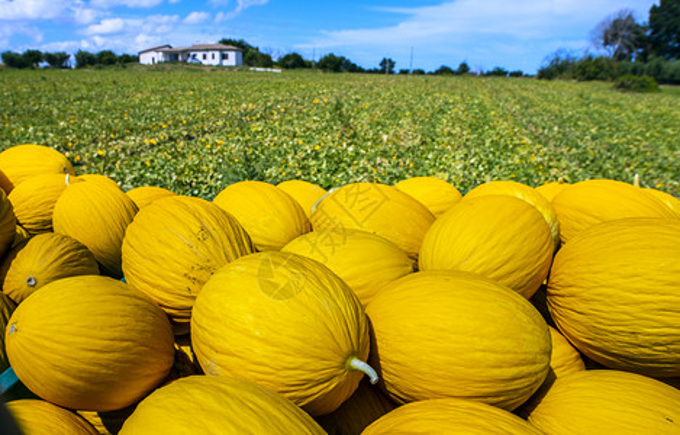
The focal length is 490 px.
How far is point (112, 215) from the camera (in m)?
0.63
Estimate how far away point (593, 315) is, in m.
0.58
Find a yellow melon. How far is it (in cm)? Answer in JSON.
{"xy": [283, 328], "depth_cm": 56.8}
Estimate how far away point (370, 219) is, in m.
0.62
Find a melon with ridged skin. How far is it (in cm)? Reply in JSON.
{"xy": [457, 340], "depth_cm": 57.1}
